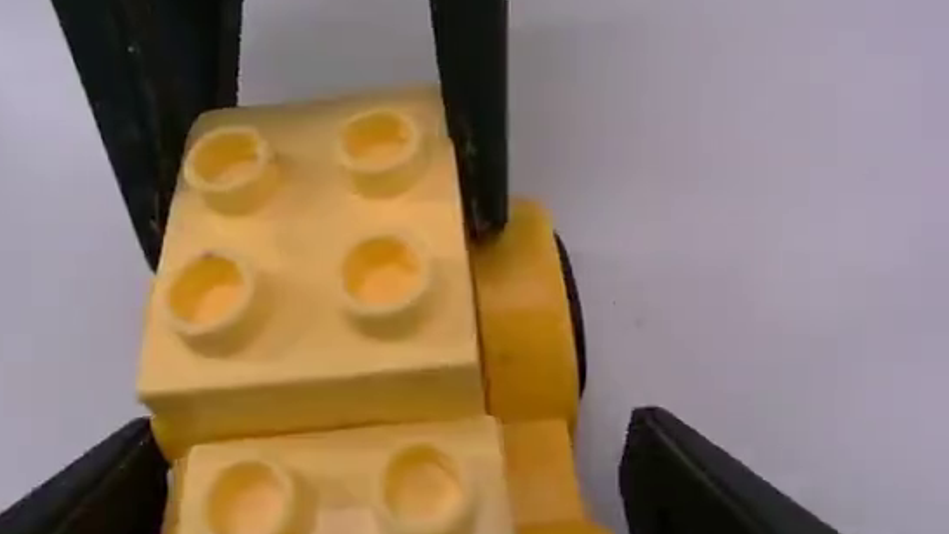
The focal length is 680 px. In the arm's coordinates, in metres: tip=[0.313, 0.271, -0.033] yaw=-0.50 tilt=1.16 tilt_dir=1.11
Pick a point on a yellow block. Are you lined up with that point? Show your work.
Yellow block: pixel (529, 360)
Spot straight below the gripper: (399, 452)
Error right in the image ≈ 0.018 m
Error up in the image ≈ 0.004 m
Image right, in the arm's axes = (cos(yaw), sin(yaw)) = (cos(-0.50), sin(-0.50)) = (0.878, -0.479)
Image up, in the arm's axes = (-sin(yaw), cos(yaw)) = (0.479, 0.878)
Move = error right * image right + error up * image up = 0.018 * (0.878, -0.479) + 0.004 * (0.479, 0.878) = (0.018, -0.005) m
New position = tip + move = (0.313, 0.271) + (0.018, -0.005) = (0.331, 0.266) m
Length of the move = sqrt(0.018^2 + (-0.005)^2) = 0.019 m
Lined up (within 0.02 m)? 0.019 < 0.02, so yes
